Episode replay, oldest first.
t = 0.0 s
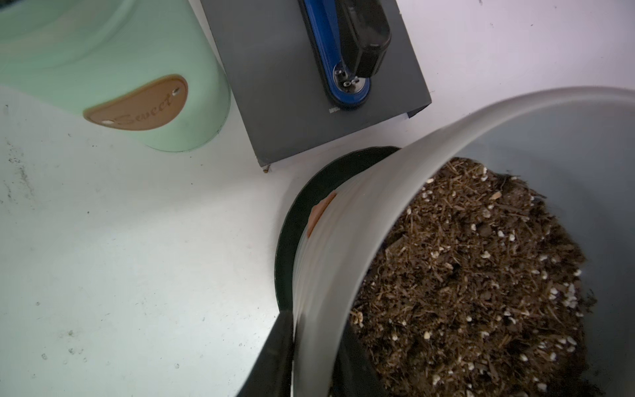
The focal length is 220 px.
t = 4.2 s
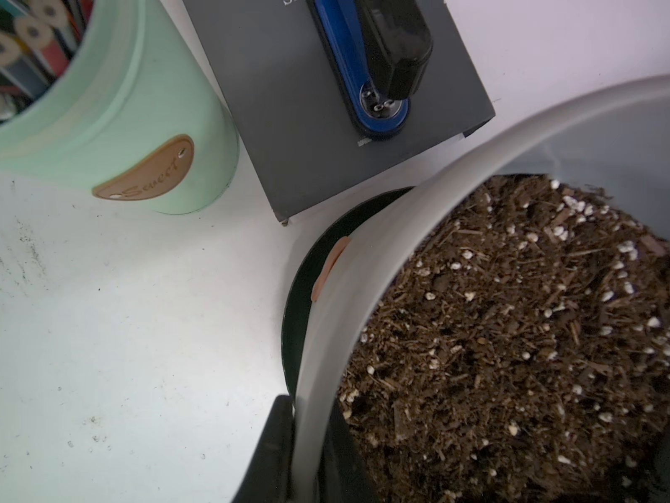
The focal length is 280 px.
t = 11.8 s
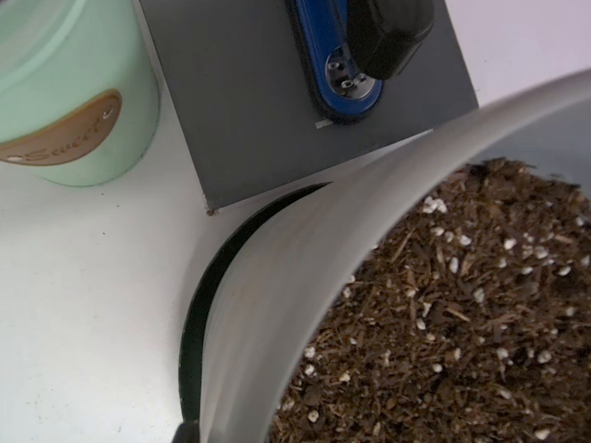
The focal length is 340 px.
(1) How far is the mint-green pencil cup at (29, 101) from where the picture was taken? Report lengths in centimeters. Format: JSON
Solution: {"estimate_cm": 9.4}
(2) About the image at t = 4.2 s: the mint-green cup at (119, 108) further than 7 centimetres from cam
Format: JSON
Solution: {"estimate": true}
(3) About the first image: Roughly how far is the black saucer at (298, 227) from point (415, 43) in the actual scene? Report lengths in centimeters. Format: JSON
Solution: {"estimate_cm": 23.2}
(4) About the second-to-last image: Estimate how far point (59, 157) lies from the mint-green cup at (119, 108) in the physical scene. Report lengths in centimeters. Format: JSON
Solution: {"estimate_cm": 2.8}
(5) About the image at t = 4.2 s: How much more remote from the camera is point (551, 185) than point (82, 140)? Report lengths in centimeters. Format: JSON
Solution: {"estimate_cm": 3.5}
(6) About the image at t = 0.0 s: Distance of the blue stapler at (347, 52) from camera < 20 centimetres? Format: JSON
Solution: {"estimate": true}
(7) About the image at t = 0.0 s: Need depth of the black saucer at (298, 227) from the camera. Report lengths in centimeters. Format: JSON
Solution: {"estimate_cm": 22.0}
